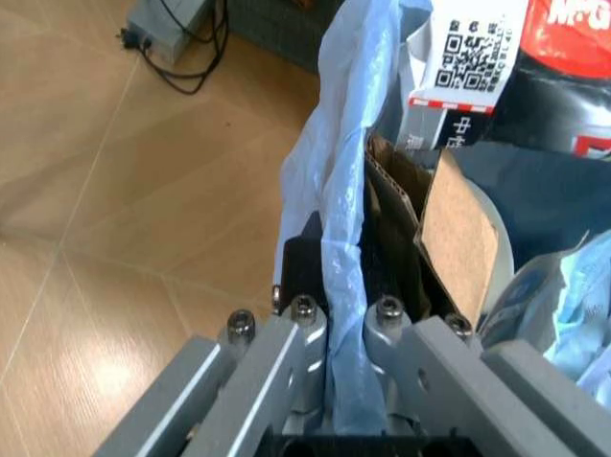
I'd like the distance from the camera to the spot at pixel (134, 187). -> 70.2 centimetres
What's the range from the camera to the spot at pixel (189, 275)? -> 67.7 centimetres
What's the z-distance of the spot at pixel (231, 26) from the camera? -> 94.4 centimetres
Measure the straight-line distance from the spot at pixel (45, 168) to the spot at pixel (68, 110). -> 12.3 centimetres
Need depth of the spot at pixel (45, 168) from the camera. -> 65.5 centimetres
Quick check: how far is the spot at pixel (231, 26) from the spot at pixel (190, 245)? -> 55.2 centimetres
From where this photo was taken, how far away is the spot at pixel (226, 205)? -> 75.9 centimetres
